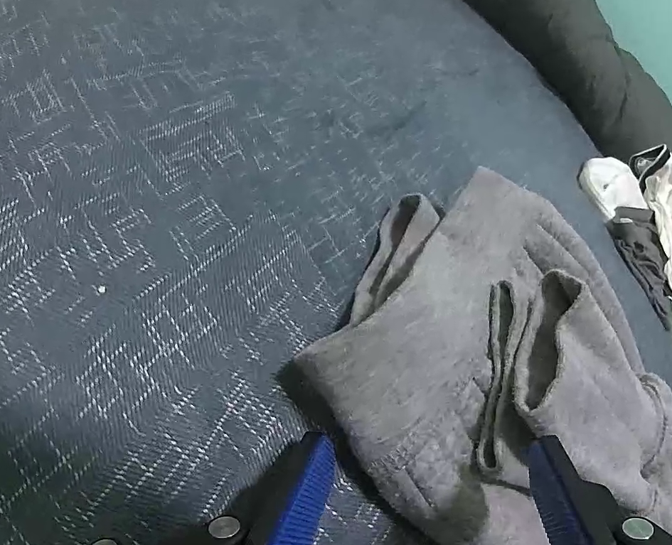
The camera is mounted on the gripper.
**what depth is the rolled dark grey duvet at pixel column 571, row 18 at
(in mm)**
587 mm

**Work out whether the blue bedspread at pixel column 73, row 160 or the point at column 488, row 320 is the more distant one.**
The point at column 488, row 320

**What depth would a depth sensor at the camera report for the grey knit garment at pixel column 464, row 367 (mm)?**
137 mm

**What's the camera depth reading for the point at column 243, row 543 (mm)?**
70 mm

